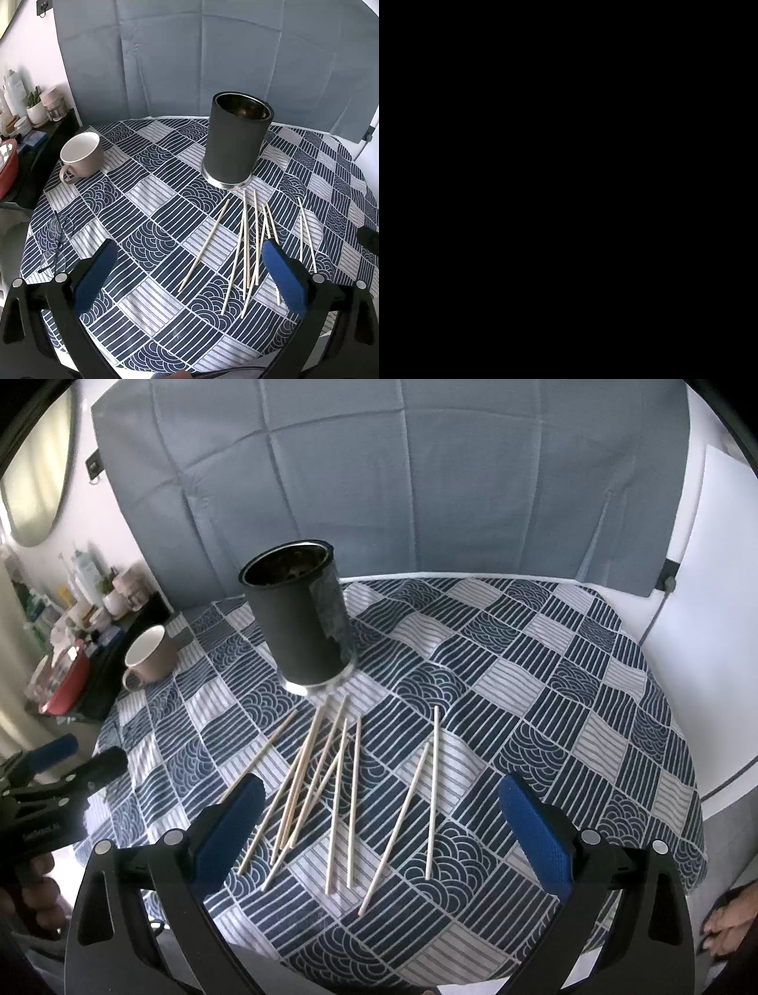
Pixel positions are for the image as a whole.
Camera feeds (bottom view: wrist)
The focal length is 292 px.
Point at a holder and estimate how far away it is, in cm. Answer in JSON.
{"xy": [302, 620], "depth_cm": 28.7}
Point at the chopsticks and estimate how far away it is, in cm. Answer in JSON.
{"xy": [354, 801], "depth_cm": 28.0}
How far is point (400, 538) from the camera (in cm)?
44.9
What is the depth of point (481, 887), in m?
0.214
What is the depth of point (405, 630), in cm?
41.6
